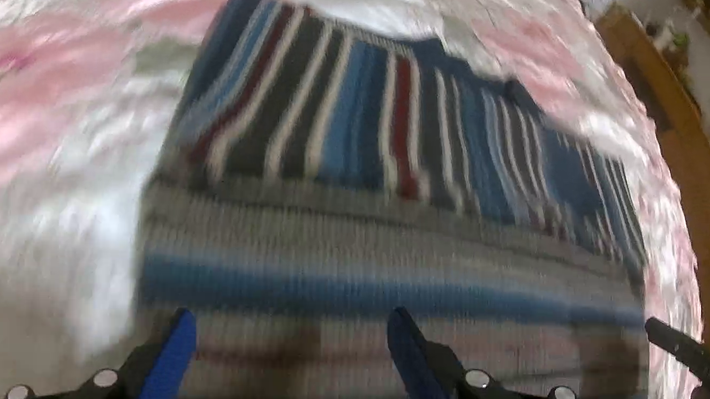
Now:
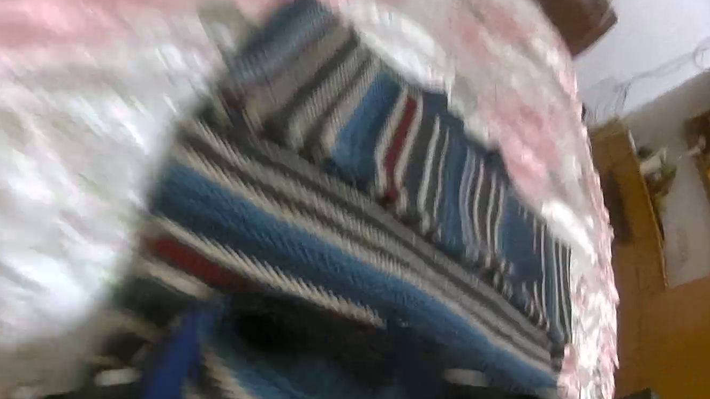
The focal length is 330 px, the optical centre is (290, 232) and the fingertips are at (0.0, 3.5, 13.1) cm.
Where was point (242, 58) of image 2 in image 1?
[197, 96]
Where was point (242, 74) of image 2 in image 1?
[199, 116]
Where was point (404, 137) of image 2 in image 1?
[407, 108]
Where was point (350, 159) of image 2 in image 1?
[349, 162]
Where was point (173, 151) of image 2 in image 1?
[144, 234]
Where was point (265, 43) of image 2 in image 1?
[217, 68]
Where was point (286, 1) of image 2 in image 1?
[226, 12]
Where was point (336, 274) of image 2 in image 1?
[367, 303]
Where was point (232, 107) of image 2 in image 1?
[195, 162]
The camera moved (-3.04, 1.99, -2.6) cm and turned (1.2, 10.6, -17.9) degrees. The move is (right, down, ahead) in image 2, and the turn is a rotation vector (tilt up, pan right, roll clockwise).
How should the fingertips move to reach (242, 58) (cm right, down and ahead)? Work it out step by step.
Match in image 1: (197, 96)
Lens distortion: large, but it mostly cancels out here
Corrected for the turn = (197, 96) rotated by (-1.2, -10.6, 17.9) degrees = (178, 63)
Disparity in x = 178 - 242 = -64 px
Pixels from centre = 178 - 290 = -112 px
Depth = (focal length · move right - pixels from centre · move ahead) / disparity = (330 · (-3.04) - (-112) · (-2.6)) / (-64) = (-1003.2 - 291.2) / (-64) = -1294.4 / (-64) = 20.2 cm
Right of the camera ≈ -3.3 cm
Down from the camera ≈ -12.0 cm
From the fingertips = (right, down, depth) - fingertips = (-3.3, -12.0, 20.2) - (0.0, 3.5, 13.1) = (-3.3, -15.5, 7.1) cm
Between the fingers? no
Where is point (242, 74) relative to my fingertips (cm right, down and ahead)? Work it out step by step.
Match in image 1: (199, 116)
Lens distortion: large, but it mostly cancels out here
Corrected for the turn = (199, 116) rotated by (-1.2, -10.6, 17.9) degrees = (174, 84)
Disparity in x = 174 - 242 = -68 px
Pixels from centre = 174 - 290 = -116 px
Depth = (focal length · move right - pixels from centre · move ahead) / disparity = (330 · (-3.04) - (-116) · (-2.6)) / (-68) = (-1003.2 - 301.6) / (-68) = -1304.8 / (-68) = 19.2 cm
Right of the camera ≈ -3.1 cm
Down from the camera ≈ -10.2 cm
From the fingertips = (right, down, depth) - fingertips = (-3.1, -10.2, 19.2) - (0.0, 3.5, 13.1) = (-3.1, -13.7, 6.1) cm
Between the fingers? no
